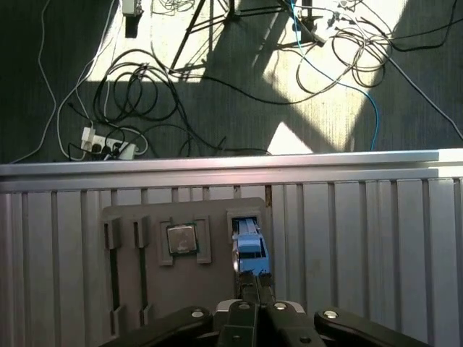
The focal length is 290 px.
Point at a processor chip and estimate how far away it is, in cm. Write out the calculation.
Location: (182, 242)
Opposite edges: (180, 224), (183, 254)
Span in pixels = √((183 - 180)² + (254 - 224)²) = 30 px
Physical span ≈ 3.6 cm
Distance from the camera = focal length × physical span / span in pixels = 290 × 3.6 / 30 = 34.8 cm
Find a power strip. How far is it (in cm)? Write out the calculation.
Location: (94, 142)
Opposite edges: (81, 136), (134, 155)
Span in pixels = √((134 - 81)² + (155 - 136)²) = 56 px
Physical span ≈ 23.4 cm
Distance from the camera = focal length × physical span / span in pixels = 290 × 23.4 / 56 = 121.2 cm
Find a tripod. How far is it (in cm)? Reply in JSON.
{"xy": [234, 14], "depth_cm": 119.9}
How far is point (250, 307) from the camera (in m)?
0.113
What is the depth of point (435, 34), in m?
1.177
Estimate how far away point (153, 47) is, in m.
1.216
